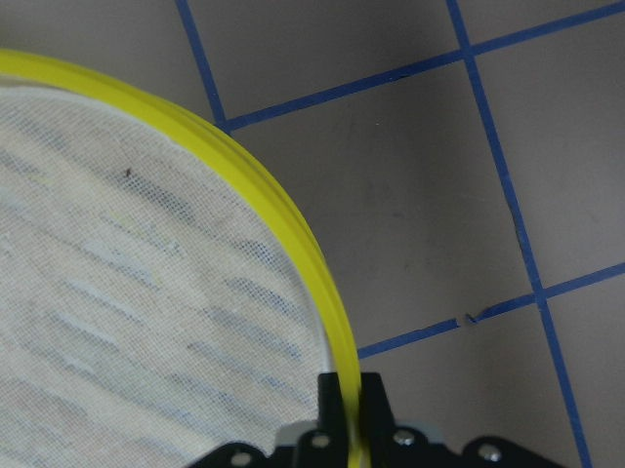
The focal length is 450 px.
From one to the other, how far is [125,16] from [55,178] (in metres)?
0.31

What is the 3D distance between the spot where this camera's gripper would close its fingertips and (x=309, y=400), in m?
0.02

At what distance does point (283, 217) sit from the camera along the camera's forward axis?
0.435 ft

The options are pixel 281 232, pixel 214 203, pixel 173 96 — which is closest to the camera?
pixel 281 232

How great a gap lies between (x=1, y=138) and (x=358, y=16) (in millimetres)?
340

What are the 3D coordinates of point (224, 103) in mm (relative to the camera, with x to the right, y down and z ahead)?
(-86, -116, 409)

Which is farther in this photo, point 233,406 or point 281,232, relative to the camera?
point 233,406

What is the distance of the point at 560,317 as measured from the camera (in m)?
0.43

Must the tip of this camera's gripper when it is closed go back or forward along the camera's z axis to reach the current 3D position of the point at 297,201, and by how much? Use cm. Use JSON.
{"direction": "forward", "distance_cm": 25.7}

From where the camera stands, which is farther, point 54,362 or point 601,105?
point 601,105

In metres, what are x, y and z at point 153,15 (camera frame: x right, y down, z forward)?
(-0.147, -0.194, 0.403)

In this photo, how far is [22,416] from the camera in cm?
17.5

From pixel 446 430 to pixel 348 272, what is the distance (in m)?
0.18

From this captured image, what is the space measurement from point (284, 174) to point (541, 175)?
0.24 meters

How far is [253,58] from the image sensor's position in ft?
1.34

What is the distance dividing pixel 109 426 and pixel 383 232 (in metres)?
0.29

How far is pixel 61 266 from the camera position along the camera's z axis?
0.547ft

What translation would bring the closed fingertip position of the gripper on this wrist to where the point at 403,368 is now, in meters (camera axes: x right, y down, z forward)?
(0.070, 0.070, 0.268)

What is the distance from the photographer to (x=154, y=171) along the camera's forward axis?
15.4cm

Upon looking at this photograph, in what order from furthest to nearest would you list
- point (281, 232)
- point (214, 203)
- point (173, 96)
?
1. point (173, 96)
2. point (214, 203)
3. point (281, 232)

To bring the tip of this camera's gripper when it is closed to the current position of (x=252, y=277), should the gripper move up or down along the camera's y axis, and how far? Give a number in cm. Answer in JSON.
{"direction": "up", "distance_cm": 4.3}

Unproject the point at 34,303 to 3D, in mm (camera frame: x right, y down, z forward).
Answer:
(-107, 27, 170)

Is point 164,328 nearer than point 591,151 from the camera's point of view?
Yes

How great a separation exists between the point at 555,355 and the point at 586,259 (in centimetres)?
9.7

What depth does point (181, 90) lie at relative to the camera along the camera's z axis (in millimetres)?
407

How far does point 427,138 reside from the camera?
16.51 inches

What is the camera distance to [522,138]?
0.42 metres
